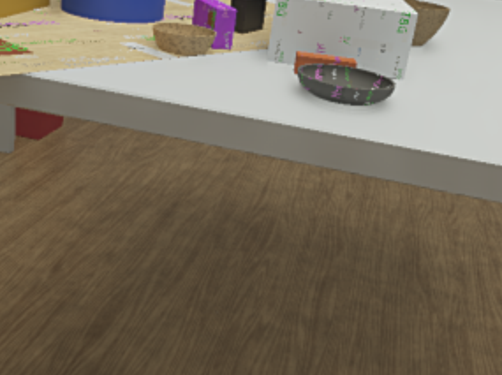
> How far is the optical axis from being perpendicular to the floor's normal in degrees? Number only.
22
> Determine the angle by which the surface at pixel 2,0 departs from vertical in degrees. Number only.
0
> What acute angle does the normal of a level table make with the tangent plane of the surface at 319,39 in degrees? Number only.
0
